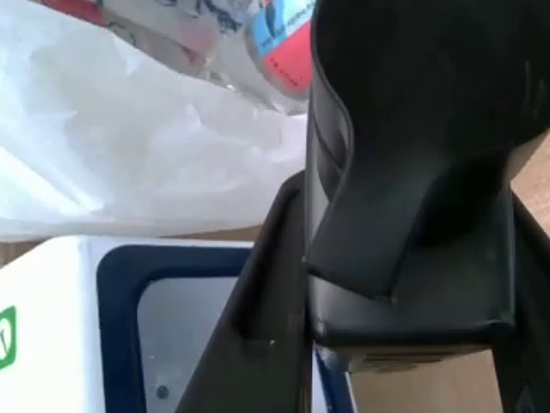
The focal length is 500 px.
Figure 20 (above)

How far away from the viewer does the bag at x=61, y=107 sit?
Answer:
15.4 cm.
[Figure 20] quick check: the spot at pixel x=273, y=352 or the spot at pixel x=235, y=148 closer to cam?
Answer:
The spot at pixel x=273, y=352.
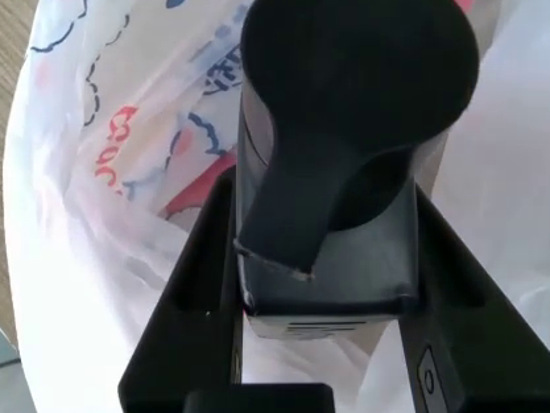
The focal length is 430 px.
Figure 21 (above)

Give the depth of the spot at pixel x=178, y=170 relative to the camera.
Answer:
21.8 cm.
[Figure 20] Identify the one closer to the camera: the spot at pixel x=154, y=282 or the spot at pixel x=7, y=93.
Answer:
The spot at pixel x=7, y=93.
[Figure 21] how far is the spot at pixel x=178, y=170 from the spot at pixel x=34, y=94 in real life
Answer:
7.6 cm.
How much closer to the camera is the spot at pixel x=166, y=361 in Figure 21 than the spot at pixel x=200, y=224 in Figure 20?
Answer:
13.1 cm.
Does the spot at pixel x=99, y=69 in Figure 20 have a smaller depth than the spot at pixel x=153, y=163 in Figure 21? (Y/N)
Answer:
Y.
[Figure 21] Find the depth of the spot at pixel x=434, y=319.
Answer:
8.1 cm.
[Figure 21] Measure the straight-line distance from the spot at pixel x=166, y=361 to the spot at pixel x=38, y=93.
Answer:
13.1 cm.
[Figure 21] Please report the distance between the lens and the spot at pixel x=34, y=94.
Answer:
15.8 cm.
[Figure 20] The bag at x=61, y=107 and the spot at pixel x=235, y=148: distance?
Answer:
6.7 cm.
